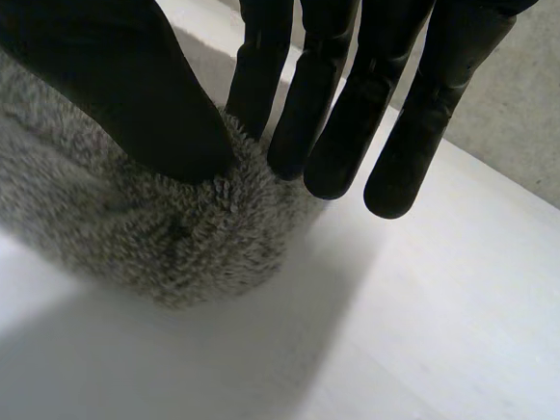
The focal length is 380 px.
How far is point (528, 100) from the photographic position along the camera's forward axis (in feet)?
1.778

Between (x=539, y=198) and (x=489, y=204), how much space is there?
144mm

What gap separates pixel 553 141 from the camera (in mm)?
543

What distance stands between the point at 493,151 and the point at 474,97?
8.7cm

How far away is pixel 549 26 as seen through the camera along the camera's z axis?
0.507m

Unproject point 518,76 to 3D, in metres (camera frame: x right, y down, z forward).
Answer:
(0.338, -0.190, 0.539)

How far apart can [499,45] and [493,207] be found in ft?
0.787

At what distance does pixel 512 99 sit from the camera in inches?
21.67

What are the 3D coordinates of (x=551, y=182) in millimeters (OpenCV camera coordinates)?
(399, -40, 559)

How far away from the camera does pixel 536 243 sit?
460mm

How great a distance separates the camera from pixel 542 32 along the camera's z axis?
0.512 metres

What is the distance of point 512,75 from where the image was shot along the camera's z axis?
0.542 meters

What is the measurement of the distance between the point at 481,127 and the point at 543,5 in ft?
0.557

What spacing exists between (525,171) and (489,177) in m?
0.071

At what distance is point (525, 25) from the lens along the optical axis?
1.698 ft

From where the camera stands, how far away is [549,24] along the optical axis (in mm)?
507

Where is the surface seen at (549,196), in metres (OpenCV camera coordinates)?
(0.401, -0.019, 0.566)
